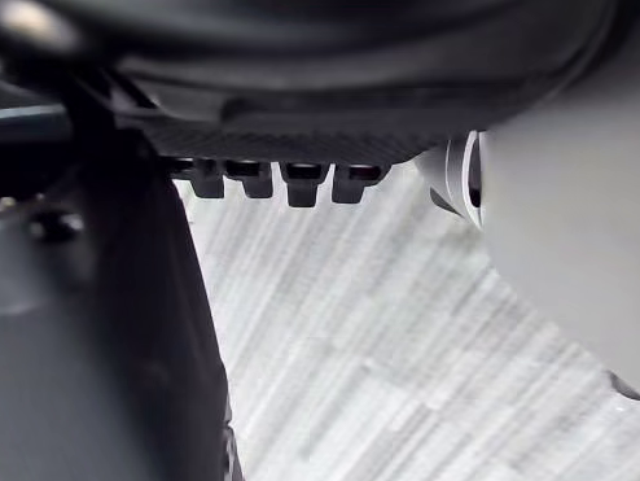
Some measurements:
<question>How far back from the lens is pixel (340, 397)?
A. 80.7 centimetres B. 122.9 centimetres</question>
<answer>A</answer>
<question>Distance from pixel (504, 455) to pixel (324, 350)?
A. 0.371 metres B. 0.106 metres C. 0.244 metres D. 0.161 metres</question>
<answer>A</answer>
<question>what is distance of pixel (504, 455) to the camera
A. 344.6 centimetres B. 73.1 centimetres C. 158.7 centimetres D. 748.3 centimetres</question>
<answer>B</answer>
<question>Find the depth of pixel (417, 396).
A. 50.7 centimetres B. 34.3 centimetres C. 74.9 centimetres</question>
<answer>C</answer>
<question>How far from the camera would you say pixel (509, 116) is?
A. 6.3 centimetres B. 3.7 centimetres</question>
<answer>A</answer>
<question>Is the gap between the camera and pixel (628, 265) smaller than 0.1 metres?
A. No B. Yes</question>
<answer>B</answer>
